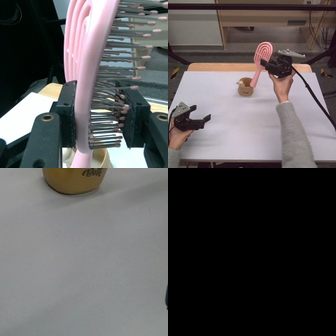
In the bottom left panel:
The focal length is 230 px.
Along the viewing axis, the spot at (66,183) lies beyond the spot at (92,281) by 8.1 cm.
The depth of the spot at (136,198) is 34.4 cm.
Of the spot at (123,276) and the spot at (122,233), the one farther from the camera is the spot at (122,233).
